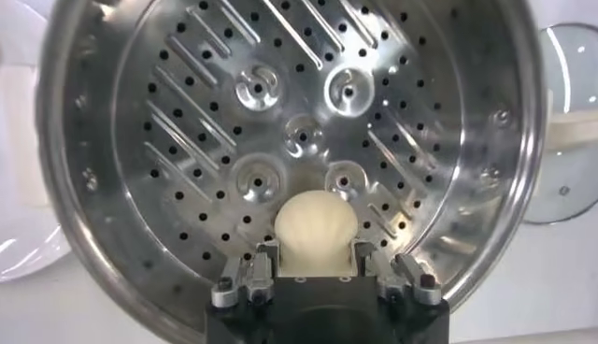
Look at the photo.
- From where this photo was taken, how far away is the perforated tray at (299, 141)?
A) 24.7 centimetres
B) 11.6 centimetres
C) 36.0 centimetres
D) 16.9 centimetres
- A)
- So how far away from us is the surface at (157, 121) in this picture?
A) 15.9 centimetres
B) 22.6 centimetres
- B)
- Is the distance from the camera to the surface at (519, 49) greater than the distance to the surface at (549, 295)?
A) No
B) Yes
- A)
